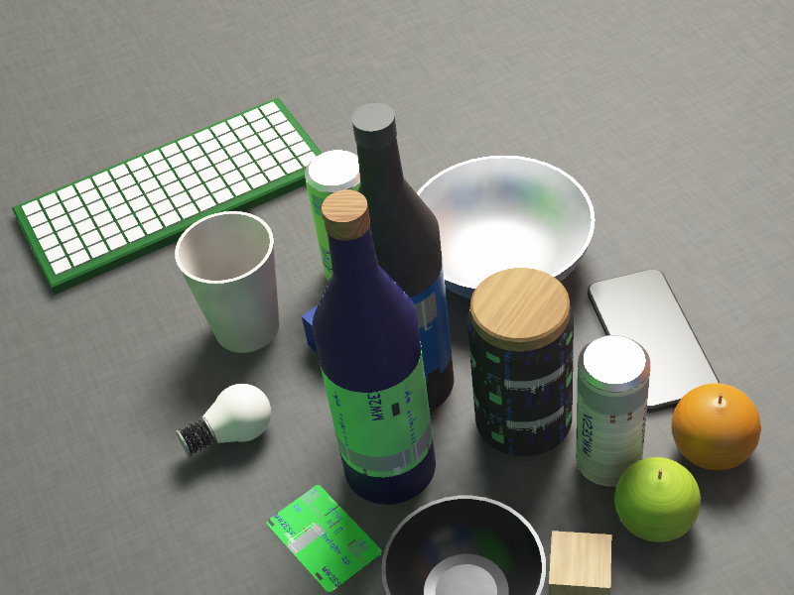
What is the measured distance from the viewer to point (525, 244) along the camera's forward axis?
1.194 metres

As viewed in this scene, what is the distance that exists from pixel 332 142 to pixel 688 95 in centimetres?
37.3

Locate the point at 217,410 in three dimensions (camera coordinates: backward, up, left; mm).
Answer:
(-1051, -93, 148)

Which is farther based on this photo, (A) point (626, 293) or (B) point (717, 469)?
(A) point (626, 293)

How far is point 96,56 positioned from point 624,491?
0.839 meters

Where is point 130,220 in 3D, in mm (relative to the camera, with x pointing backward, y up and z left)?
(-1248, 76, 262)

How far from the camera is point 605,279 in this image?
45.73 inches

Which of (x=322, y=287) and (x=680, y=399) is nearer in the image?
(x=680, y=399)

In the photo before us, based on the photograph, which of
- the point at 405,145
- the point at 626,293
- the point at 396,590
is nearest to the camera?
the point at 396,590

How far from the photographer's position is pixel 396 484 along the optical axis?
3.292ft

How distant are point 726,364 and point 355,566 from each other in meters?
0.362

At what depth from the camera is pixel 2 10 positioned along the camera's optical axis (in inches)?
60.63

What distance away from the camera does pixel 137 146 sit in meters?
1.348

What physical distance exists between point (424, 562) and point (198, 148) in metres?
0.541

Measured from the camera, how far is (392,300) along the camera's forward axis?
880mm

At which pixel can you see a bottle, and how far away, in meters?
(371,363), 0.887 meters

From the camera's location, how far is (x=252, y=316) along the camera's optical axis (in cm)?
110.4

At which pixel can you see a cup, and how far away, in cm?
(227, 256), 114.0 cm

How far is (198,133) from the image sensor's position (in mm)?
1326
